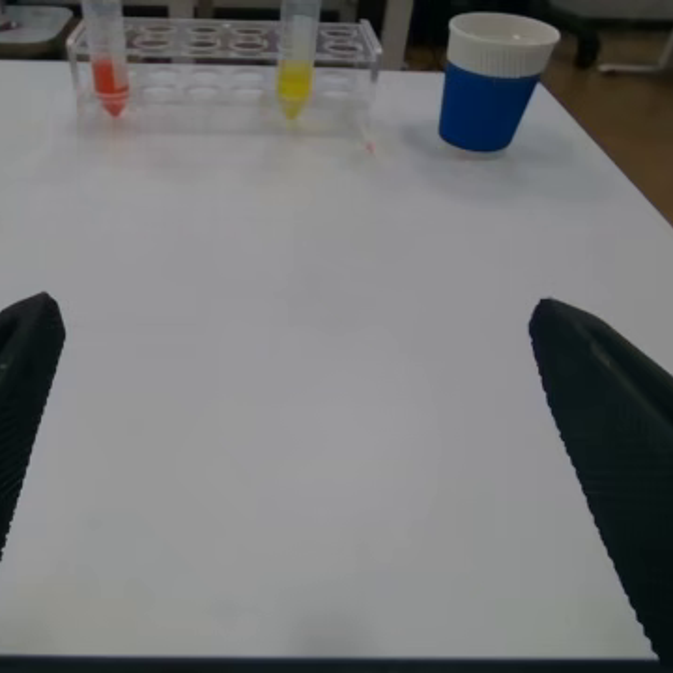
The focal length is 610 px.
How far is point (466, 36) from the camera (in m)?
0.43
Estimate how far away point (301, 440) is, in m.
0.28
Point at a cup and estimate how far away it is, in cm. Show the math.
Position in the image: (500, 43)
Opposite edges: (445, 78), (533, 87)
Size in pixels = √((533 - 445)² + (87 - 78)²) = 88 px
Actual size ≈ 6.3 cm
Depth = focal length × actual size / size in pixels = 610 × 6.3 / 88 = 43.7 cm
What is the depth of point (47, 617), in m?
0.22
